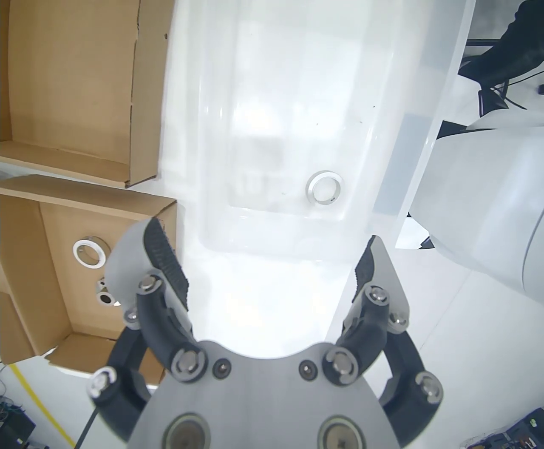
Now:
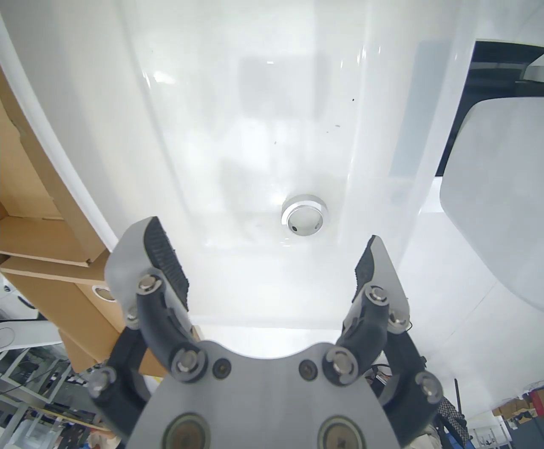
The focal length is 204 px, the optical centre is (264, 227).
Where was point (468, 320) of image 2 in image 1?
hidden
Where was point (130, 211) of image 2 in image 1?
[167, 159]
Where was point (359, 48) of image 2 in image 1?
[382, 75]
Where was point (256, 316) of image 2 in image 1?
[251, 301]
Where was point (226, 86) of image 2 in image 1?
[294, 74]
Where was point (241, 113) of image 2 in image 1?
[299, 95]
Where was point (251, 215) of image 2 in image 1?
[281, 182]
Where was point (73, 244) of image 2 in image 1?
[103, 171]
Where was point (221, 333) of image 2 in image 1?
[203, 325]
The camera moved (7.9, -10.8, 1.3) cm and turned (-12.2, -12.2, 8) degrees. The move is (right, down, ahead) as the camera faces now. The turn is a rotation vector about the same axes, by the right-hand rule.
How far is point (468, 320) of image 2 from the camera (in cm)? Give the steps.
Match in image 1: hidden, so can't triangulate
Estimated depth ~ 142.3 cm
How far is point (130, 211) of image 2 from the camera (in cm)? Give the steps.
Match in image 1: (167, 159)
Lens distortion: small
Corrected for the turn = (167, 159) rotated by (12.2, 12.2, -8) degrees = (199, 126)
Parallax in y = 126 - 211 = -85 px
Pixels from centre = 126 - 227 = -101 px
Depth = (focal length * move down - pixels from centre * move ahead) / parallax = (204 * (-10.8) - (-101) * 1.3) / (-85) = (-2203.2 - (-131.3)) / (-85) = -2071.9 / (-85) = 24.4 cm
